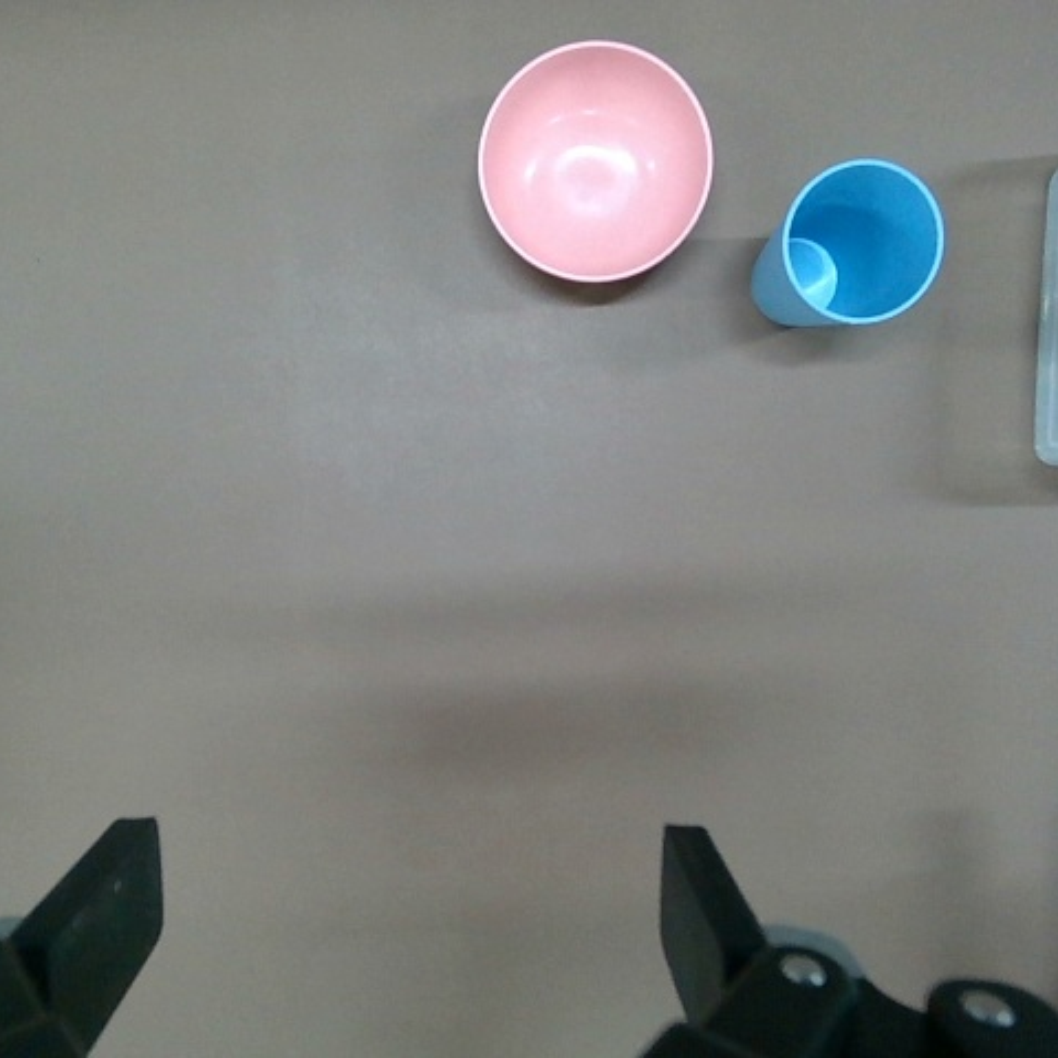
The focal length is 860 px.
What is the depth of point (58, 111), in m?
0.551
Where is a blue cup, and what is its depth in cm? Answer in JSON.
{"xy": [854, 254], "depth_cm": 51.8}
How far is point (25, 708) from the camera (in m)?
0.588
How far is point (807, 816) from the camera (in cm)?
57.8
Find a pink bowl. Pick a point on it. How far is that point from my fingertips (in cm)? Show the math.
Where the fingertips would meet: at (418, 842), depth ≈ 16.4 cm
Pink bowl: at (594, 144), depth ≈ 52.9 cm
Forward = object depth - fingertip depth = 52.9 - 16.4 = 36.5 cm
Right of the fingertips ≈ 8.5 cm
Down from the fingertips ≈ -30.1 cm
Straight-line distance = √(forward² + right² + down²) = √(36.5² + 8.5² + (-30.1)²) = 48.1 cm
